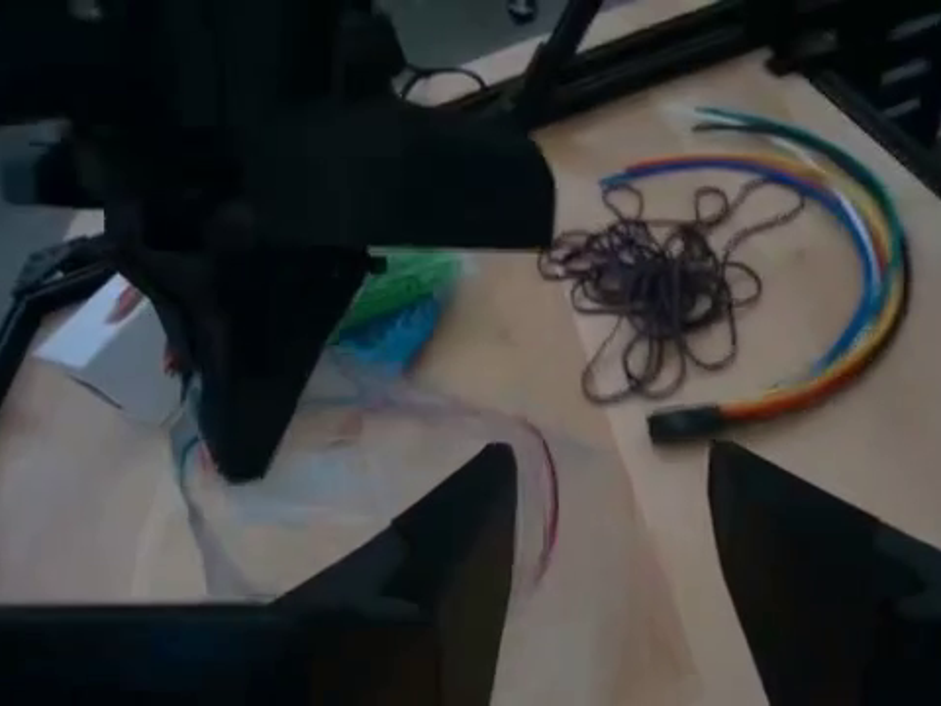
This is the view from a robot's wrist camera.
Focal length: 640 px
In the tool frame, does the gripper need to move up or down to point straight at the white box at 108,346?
down
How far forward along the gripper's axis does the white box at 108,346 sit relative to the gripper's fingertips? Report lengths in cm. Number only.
29.4
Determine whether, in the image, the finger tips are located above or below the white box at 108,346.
below
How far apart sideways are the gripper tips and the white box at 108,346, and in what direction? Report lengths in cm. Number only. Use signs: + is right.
-31.0
